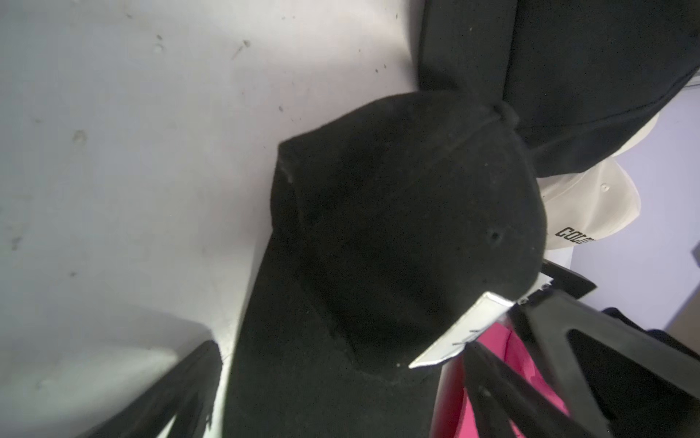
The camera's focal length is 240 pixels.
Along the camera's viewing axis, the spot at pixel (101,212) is 73 mm out.
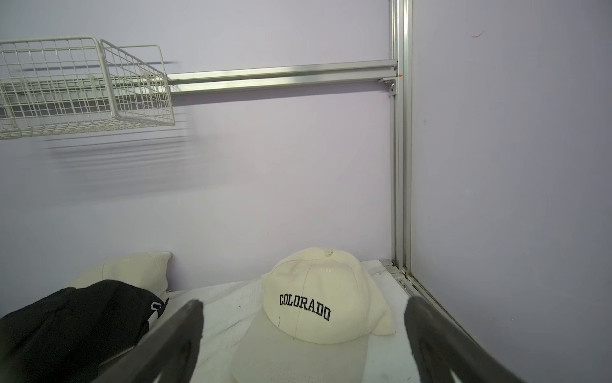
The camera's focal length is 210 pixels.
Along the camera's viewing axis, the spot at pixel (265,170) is 455 mm out.
